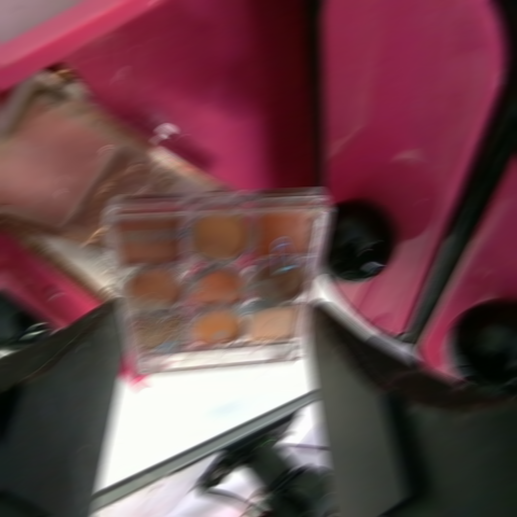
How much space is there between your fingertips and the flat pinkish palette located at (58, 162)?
~7.0 centimetres
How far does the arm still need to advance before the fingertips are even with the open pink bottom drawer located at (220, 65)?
~8.9 centimetres
